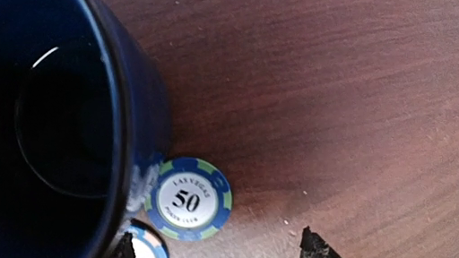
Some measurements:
Prompt: Sweeping across the image from its right edge, which of the dark blue cup at x=46, y=133 or the poker chip at x=189, y=202 would the gripper draw level with first?
Response: the poker chip

Prompt: If the wrist camera rolled 180 degrees about its lens axis, on which side of the dark blue cup at x=46, y=133 would the poker chip at x=189, y=202 appear, right or left?
Response: left

